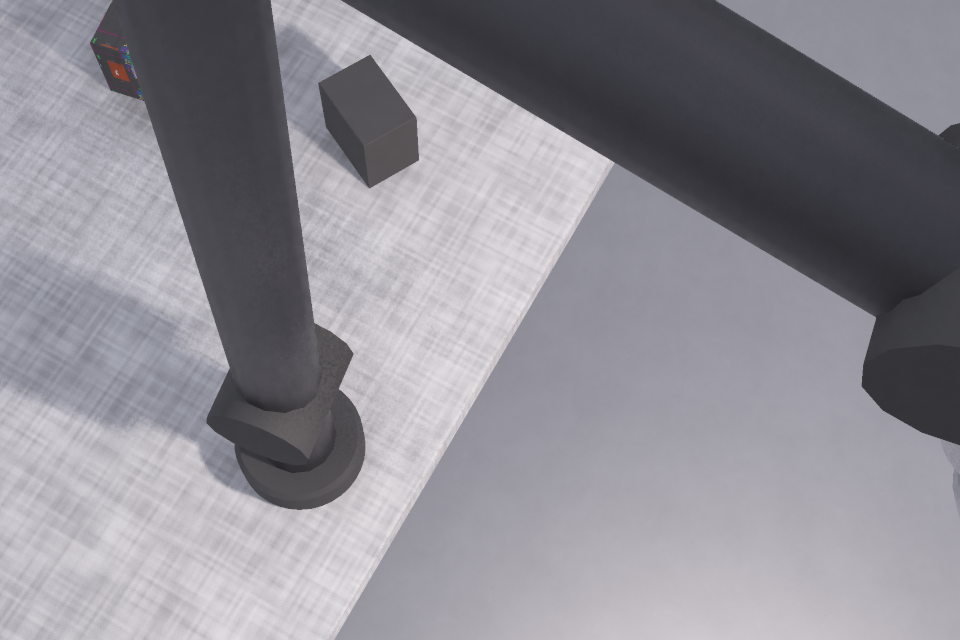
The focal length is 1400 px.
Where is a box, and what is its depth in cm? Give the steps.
Position in the image: (369, 121)
Endpoints: (336, 73), (403, 168)
Size in the image = sqrt((403 - 336)^2 + (168 - 73)^2) = 116 px
True size: about 10.0 cm
Depth = focal length * true size / size in the image = 1400 * 10.0 / 116 = 120.7 cm
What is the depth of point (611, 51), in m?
0.405
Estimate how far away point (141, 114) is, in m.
1.221
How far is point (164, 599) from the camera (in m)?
1.062
